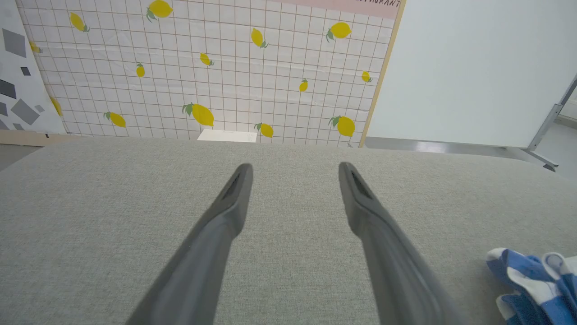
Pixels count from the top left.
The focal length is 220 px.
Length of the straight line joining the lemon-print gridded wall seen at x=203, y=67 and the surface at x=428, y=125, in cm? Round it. ~113 centimetres.
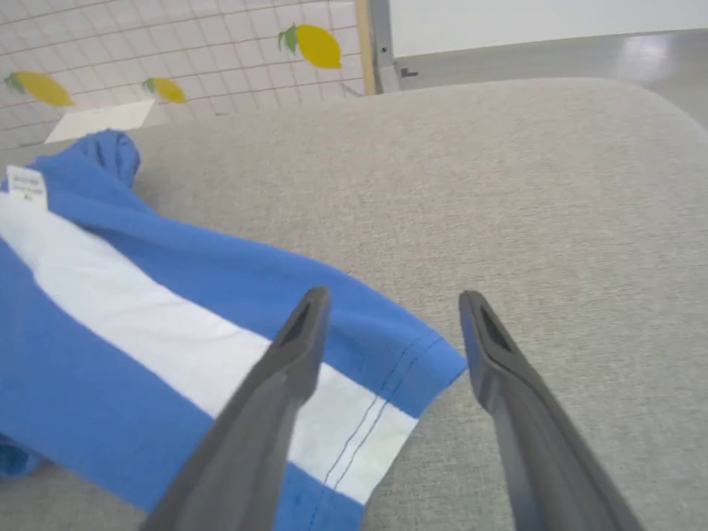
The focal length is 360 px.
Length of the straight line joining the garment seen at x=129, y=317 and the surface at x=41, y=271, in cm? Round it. ~5 centimetres.
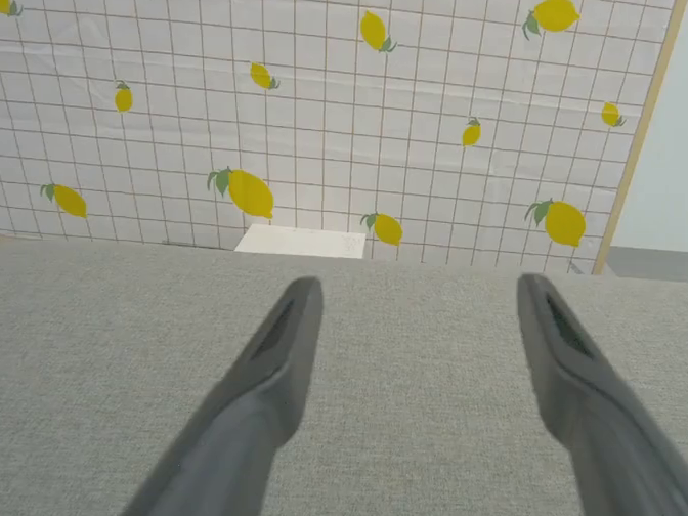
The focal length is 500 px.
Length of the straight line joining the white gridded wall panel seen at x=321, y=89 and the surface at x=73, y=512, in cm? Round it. ~73 centimetres.
